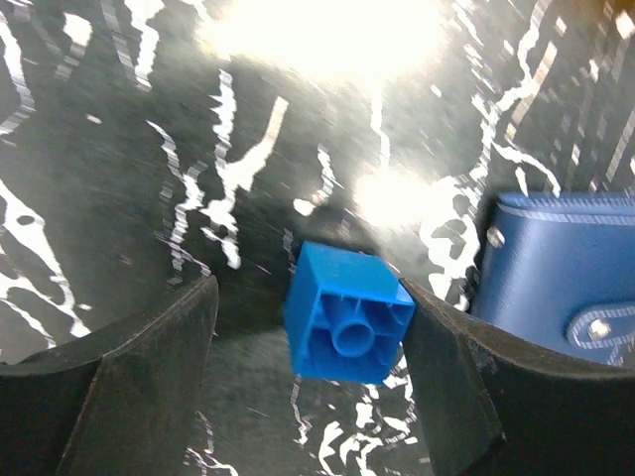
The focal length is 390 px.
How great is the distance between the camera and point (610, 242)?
0.155 metres

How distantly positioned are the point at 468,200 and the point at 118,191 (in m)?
0.134

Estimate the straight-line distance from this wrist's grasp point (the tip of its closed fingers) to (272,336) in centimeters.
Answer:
3.2

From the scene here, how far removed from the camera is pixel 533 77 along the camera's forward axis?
0.472 feet

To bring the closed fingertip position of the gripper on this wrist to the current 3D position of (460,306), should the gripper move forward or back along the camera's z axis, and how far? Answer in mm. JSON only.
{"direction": "forward", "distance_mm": 28}

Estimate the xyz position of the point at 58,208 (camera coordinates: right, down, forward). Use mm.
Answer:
(-88, -11, 134)

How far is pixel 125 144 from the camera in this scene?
130 millimetres

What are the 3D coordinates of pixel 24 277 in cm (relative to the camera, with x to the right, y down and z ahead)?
(-10.5, 1.3, 14.1)

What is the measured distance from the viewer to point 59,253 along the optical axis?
140 millimetres

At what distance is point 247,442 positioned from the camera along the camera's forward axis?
7.33 inches

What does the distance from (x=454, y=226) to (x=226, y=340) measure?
0.107 meters

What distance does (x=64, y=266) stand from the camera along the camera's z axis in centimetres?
14.2

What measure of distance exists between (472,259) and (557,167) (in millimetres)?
51

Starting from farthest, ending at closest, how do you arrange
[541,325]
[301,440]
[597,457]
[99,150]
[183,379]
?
[301,440]
[541,325]
[99,150]
[183,379]
[597,457]

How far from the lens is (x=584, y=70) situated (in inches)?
5.75

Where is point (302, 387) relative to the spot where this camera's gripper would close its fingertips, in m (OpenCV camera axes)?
(-0.002, 0.049, 0.030)

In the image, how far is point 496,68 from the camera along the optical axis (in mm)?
141

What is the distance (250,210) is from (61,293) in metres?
0.078

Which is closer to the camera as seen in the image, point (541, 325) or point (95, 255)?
point (95, 255)

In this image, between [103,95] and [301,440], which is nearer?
[103,95]

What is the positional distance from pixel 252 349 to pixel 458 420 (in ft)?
0.332

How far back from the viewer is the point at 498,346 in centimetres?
8.2

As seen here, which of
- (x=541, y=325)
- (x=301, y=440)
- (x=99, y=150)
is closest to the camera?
(x=99, y=150)

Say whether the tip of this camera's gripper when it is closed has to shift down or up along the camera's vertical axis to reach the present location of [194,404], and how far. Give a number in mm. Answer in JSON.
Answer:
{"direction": "down", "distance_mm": 32}

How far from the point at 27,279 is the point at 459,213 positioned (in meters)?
0.169

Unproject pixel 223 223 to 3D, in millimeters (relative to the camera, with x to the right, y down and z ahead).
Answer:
(-32, -7, 146)
